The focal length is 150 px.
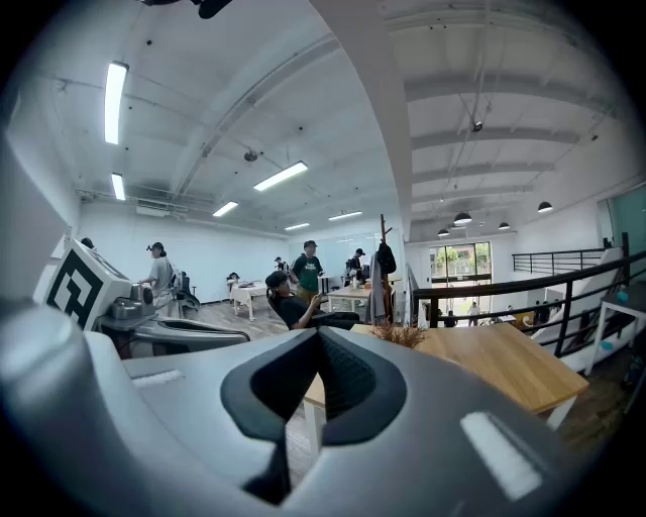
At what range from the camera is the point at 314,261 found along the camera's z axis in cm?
264.5

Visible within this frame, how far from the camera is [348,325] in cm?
154.6

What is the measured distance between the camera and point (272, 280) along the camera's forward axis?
1.582m

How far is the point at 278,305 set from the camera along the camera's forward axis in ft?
5.168

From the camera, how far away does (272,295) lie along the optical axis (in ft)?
5.228

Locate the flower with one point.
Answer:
[401, 335]

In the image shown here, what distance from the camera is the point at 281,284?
5.278ft

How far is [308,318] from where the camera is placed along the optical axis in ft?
4.947

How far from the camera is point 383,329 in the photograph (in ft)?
1.874
